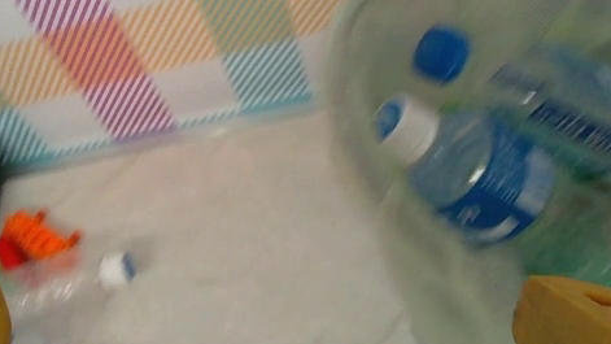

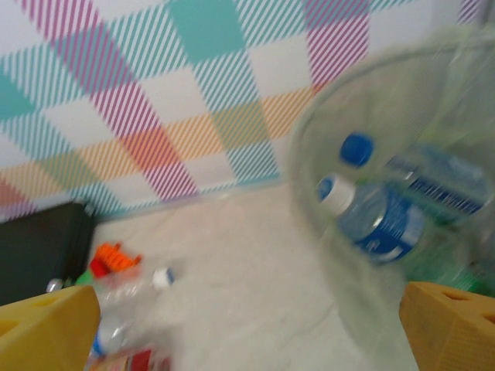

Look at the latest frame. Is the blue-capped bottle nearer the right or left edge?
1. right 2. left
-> 1.
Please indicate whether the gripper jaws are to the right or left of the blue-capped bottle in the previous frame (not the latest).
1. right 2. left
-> 2.
